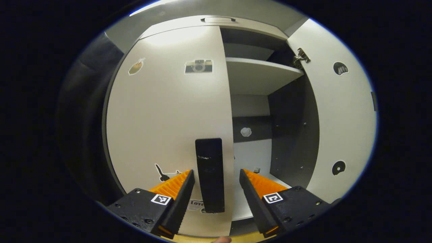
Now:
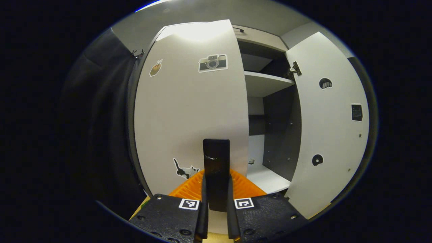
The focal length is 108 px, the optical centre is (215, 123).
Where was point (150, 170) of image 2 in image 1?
[139, 175]
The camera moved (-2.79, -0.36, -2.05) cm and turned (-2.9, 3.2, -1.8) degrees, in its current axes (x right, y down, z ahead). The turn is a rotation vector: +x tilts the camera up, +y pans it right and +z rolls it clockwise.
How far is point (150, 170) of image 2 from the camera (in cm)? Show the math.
Same point in image 1: (139, 175)
Lens distortion: too large to triangulate
Estimated depth ≈ 15.4 cm
